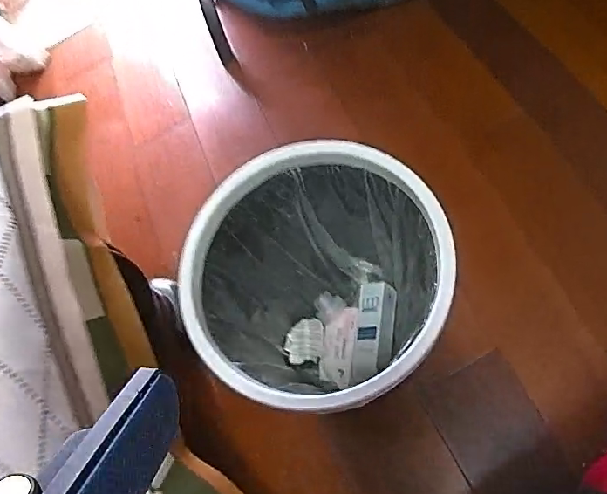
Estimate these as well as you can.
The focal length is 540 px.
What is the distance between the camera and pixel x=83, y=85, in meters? 1.07
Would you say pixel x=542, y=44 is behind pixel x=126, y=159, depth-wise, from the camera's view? No
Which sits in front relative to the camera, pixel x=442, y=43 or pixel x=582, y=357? pixel x=582, y=357
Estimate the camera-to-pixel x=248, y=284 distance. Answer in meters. 0.58
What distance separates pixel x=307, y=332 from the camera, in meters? 0.67
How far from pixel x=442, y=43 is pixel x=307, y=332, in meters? 0.56
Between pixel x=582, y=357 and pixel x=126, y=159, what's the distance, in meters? 0.82
